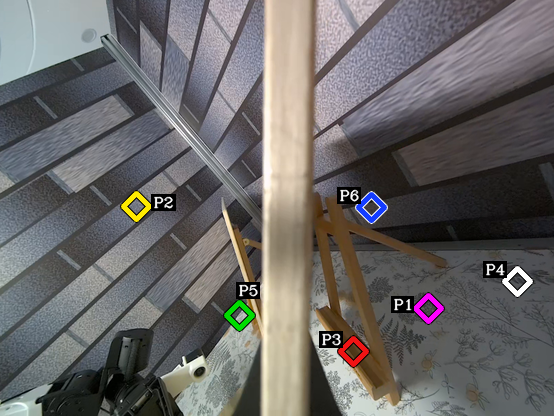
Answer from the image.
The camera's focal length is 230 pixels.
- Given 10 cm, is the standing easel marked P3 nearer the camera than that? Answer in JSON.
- {"value": false}
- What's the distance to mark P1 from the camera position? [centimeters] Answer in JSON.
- {"value_cm": 37.3}
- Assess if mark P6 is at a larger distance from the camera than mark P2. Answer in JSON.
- {"value": false}
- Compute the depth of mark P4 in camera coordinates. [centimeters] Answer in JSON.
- {"value_cm": 31.1}
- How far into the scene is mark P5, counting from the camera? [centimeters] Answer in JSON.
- {"value_cm": 83.1}
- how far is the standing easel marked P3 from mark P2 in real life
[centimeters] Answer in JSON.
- {"value_cm": 74.2}
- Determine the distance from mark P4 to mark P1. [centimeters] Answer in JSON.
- {"value_cm": 12.1}
